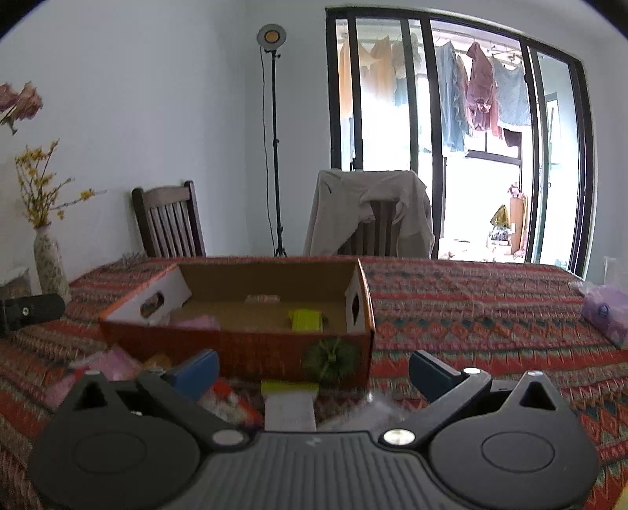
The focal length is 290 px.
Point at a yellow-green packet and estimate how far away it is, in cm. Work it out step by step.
Location: (305, 320)
Edge pixels: (290, 320), (323, 320)
Span in pixels = 323 - 290 = 33 px
Physical span ≈ 4.4 cm
Distance from the camera = focal length · physical span / span in pixels = 290 · 4.4 / 33 = 38.7 cm
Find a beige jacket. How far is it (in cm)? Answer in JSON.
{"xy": [367, 210], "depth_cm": 119.7}
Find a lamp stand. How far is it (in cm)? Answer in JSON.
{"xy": [275, 137], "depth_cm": 162.4}
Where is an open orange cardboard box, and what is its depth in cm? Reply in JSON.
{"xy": [251, 353], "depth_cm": 27.5}
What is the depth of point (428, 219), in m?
1.124
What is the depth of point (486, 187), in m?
3.126
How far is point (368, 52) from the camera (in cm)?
192.0
